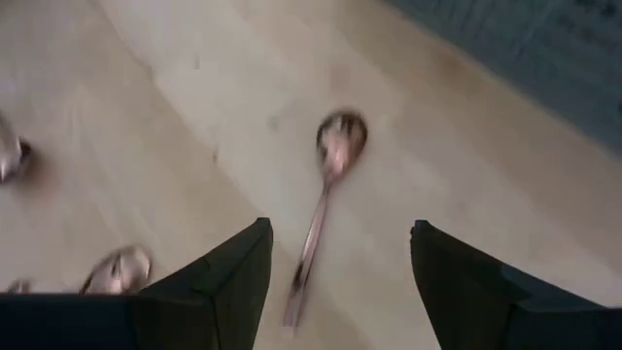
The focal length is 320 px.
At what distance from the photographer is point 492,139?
0.220m

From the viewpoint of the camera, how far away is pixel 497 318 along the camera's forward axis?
63mm

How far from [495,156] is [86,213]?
1.009ft

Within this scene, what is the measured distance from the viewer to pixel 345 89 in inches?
9.61

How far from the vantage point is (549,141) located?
215 mm

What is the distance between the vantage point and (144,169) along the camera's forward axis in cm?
24.7

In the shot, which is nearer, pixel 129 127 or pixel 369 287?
pixel 369 287

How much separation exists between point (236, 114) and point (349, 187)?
4.22 inches

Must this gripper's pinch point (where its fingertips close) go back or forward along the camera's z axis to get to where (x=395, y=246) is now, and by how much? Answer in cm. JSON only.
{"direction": "forward", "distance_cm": 10.0}

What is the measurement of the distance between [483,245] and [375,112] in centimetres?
11.8

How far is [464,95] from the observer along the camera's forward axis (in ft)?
0.759

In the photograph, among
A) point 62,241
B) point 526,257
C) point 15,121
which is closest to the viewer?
point 526,257

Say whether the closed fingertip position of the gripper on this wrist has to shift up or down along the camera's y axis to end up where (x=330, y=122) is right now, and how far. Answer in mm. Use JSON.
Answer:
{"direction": "up", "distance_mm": 60}

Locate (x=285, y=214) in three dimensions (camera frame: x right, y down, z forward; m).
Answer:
(-0.020, 0.026, 0.223)

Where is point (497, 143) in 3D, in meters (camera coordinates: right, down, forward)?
(0.129, -0.024, 0.219)

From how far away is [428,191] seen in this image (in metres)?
0.216

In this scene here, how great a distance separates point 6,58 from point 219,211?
26.8cm

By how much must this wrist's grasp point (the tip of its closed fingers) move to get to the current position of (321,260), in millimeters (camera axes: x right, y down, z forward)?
(-5, 38, 103)

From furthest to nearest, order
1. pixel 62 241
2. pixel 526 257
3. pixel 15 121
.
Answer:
pixel 15 121, pixel 62 241, pixel 526 257

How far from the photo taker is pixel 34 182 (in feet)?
0.838

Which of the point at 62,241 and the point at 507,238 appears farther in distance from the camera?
the point at 62,241

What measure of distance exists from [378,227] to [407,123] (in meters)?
0.080

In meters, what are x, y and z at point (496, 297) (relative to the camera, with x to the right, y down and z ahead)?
(0.037, 0.024, 0.063)

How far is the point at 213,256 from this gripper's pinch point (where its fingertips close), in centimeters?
4.9

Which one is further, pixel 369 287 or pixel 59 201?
pixel 59 201

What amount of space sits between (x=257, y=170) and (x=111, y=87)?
158 mm

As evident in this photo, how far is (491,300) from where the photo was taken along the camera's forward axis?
65 mm
